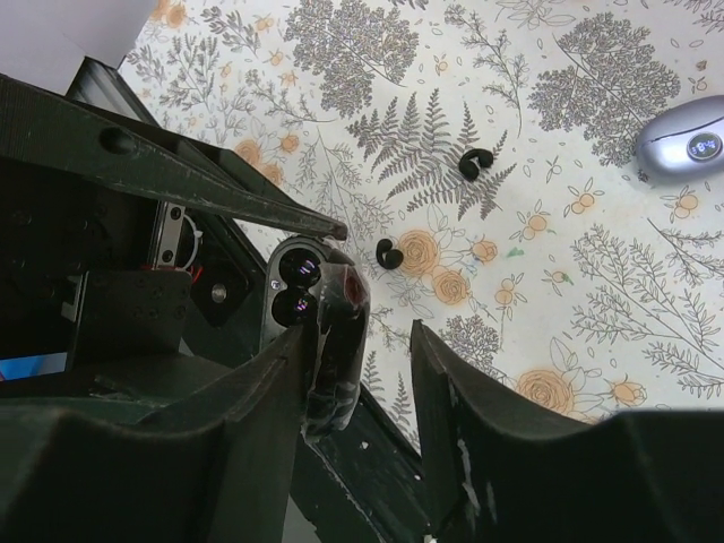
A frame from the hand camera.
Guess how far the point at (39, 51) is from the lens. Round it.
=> Approximately 55 cm
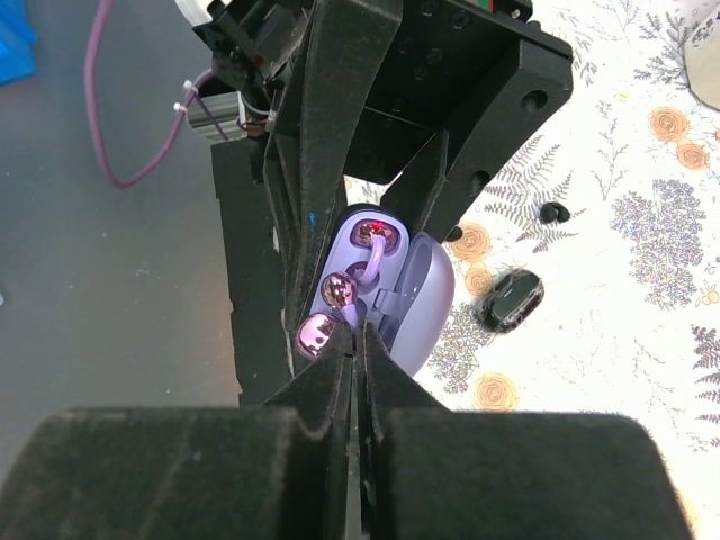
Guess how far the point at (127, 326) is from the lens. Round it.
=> Approximately 45 cm
